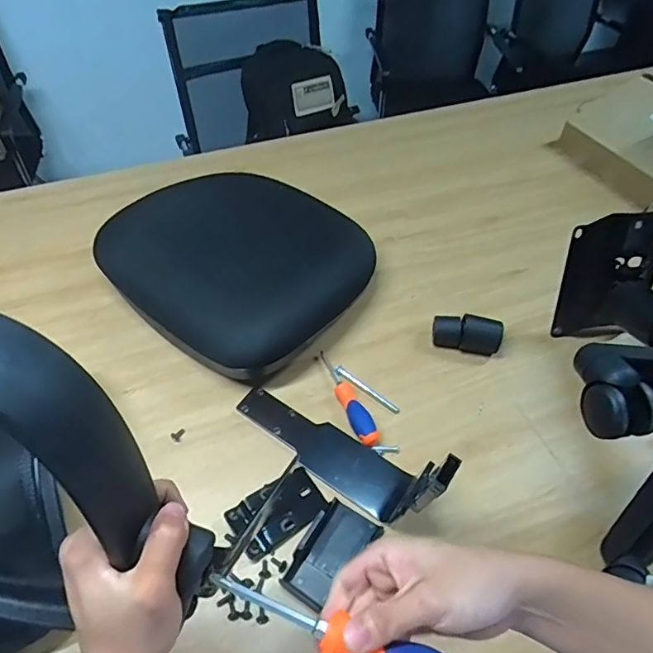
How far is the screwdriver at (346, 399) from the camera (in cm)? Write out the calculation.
Edges: (322, 351), (370, 447)
Physical span parallel to the image plane ~ 16.5 cm
Span in pixels = sqrt((370 - 322)**2 + (447 - 351)**2) = 107 px
Focal length ~ 500 px
Distance from the camera = focal length * physical span / span in pixels = 500 * 16.5 / 107 = 77.1 cm
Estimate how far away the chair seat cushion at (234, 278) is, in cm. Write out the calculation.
Edges: (148, 193), (304, 350)
Physical span parallel to the image plane ~ 39.3 cm
Span in pixels = sqrt((304 - 148)**2 + (350 - 193)**2) = 221 px
Distance from the camera = focal length * physical span / span in pixels = 500 * 39.3 / 221 = 88.9 cm
